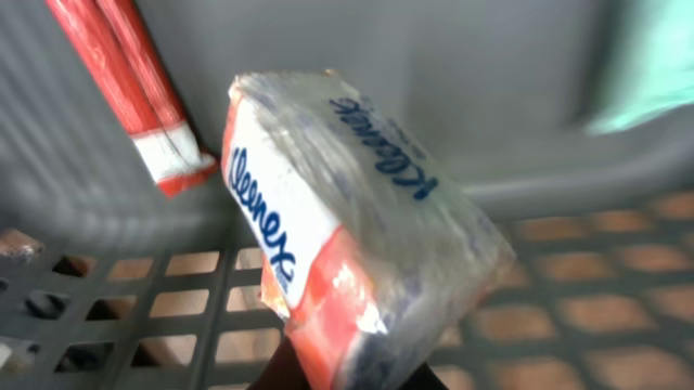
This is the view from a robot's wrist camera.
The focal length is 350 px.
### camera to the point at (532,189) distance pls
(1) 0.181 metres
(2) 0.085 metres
(1)

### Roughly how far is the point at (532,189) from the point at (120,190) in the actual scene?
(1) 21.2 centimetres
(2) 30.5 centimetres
(1)

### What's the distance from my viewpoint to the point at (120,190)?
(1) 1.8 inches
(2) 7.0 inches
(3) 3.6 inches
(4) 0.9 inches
(2)

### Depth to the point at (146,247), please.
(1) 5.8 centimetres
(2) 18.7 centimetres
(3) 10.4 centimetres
(2)

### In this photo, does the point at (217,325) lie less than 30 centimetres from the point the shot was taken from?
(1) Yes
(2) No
(1)

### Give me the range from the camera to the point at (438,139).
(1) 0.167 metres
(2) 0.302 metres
(1)

